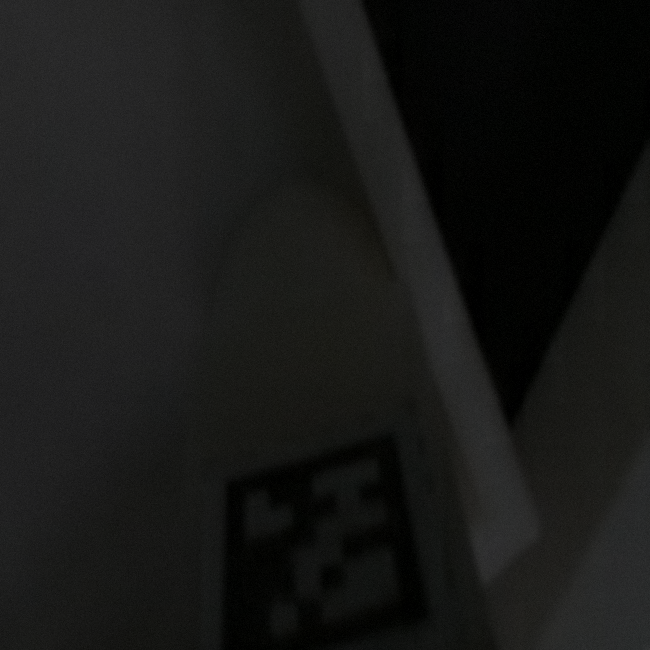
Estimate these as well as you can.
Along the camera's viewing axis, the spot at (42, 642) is 15.9 cm out.
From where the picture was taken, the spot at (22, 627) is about 15.8 cm away.
